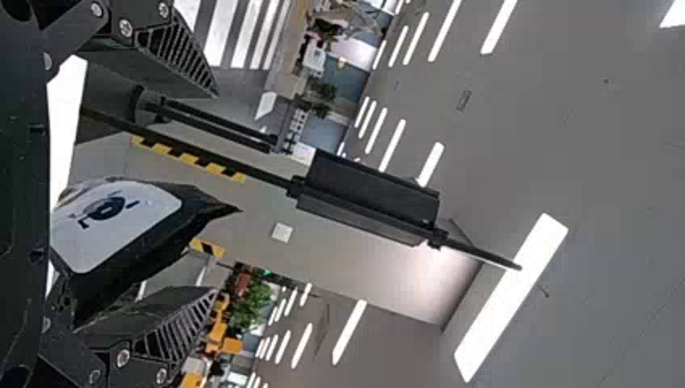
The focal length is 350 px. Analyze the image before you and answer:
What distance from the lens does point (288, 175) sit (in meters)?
2.535

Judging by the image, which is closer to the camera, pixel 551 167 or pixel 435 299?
pixel 551 167

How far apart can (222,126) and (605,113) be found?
253.1 cm

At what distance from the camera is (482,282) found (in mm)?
2558

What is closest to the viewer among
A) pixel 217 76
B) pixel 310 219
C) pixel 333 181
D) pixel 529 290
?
pixel 333 181

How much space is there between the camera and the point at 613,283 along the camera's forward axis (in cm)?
163.0

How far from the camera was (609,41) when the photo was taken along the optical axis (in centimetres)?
219.3

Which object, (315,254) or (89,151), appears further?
(315,254)

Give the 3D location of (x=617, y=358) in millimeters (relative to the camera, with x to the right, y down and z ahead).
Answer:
(1186, 717, 1496)

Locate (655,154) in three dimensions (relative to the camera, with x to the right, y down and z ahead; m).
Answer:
(1.498, -0.182, 1.664)

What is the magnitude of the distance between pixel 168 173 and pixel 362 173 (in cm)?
138.1

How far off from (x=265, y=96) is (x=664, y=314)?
5.777 metres

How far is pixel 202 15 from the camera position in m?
2.598

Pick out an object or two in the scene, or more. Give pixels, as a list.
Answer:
- white-labelled black packet (121, 222)

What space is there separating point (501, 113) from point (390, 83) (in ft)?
15.939

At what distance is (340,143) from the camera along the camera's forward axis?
8.957 metres

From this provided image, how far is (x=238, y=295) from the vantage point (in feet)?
23.199

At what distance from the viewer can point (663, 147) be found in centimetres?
163.7
